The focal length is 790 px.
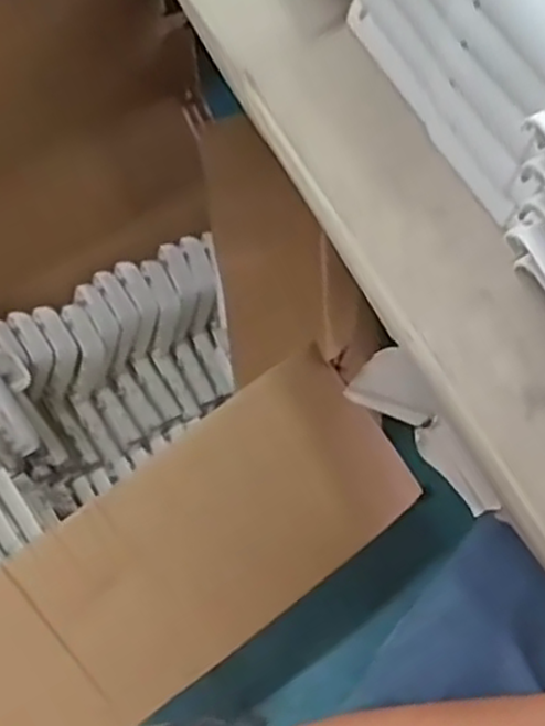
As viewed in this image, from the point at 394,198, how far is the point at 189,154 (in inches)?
28.38

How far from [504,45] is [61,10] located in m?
0.802

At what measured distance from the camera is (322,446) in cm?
89.1

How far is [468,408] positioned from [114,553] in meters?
0.478

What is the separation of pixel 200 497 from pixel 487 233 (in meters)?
0.467

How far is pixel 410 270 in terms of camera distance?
51.6 cm

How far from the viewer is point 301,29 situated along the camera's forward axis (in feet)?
1.995

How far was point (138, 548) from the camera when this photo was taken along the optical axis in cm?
83.6

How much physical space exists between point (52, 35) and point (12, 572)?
26.81 inches

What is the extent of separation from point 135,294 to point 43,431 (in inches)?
9.19

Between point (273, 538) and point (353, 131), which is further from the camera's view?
point (273, 538)

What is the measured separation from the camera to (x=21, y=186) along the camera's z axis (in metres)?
1.147

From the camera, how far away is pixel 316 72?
0.599 metres

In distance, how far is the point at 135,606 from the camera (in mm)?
831

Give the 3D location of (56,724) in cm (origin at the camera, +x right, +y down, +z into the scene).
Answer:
(-22.1, 37.8, 81.2)

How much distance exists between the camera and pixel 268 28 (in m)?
0.601

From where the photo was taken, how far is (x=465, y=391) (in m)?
0.487

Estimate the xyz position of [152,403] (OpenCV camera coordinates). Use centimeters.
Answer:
(-17.8, 7.1, 125.5)

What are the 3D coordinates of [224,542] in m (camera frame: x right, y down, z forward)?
(-0.050, 0.202, 0.867)
